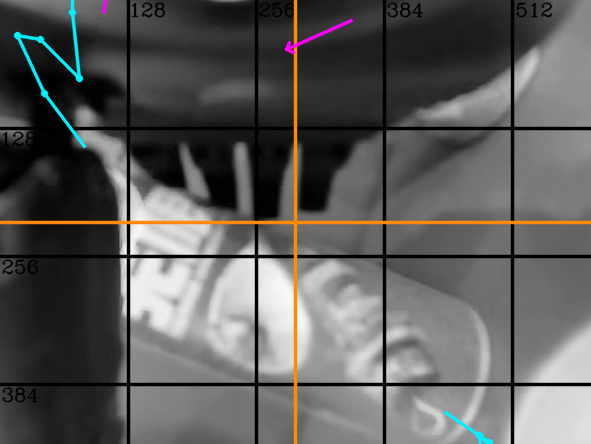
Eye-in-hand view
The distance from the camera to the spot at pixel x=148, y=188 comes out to 4.8 in.
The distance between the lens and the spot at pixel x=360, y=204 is 11.9 in.
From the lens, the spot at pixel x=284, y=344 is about 5.0 in away.
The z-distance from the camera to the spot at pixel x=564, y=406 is 4.0 in.
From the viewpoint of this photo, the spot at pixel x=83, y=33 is 1.8 in away.
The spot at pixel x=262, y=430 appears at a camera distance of 10.2 in.
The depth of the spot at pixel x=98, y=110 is 2.4 in.
